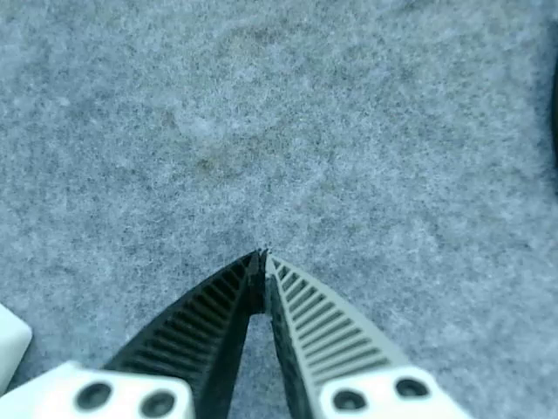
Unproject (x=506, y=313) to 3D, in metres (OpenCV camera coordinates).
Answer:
(0.066, 0.030, 0.114)

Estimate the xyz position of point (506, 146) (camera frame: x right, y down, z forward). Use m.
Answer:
(0.067, -0.019, 0.116)

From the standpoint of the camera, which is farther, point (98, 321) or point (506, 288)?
point (98, 321)

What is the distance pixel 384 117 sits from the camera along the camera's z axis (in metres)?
0.12

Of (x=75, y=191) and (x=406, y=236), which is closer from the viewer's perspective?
(x=406, y=236)

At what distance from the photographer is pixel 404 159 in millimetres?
121

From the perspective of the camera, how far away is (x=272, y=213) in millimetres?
129

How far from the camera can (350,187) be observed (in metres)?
0.12

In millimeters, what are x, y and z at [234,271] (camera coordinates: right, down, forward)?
(-13, 18, 116)

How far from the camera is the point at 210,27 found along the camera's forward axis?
0.14 meters

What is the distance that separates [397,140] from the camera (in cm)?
12.2

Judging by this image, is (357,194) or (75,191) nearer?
(357,194)

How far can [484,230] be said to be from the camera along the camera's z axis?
116 mm

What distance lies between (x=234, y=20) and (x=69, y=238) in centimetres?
9.7

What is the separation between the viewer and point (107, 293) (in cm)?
14.1

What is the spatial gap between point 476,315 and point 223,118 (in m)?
0.10

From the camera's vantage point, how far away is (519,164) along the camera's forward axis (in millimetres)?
115

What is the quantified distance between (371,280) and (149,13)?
119mm

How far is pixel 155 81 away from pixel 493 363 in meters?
0.14

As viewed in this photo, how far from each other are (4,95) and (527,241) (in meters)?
0.19

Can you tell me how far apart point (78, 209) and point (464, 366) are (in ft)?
0.45
